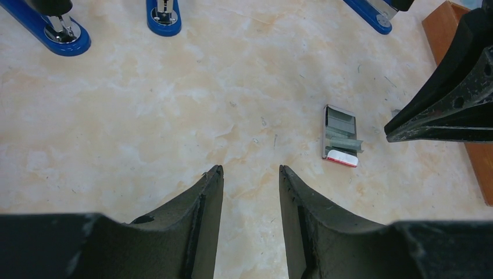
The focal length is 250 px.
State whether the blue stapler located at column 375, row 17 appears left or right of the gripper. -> right
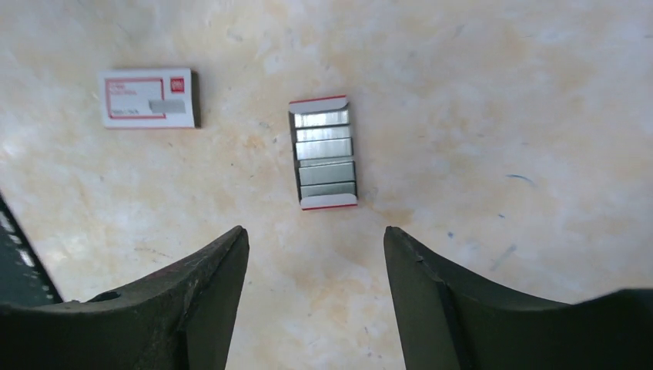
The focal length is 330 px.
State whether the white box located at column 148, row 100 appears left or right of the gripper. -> left
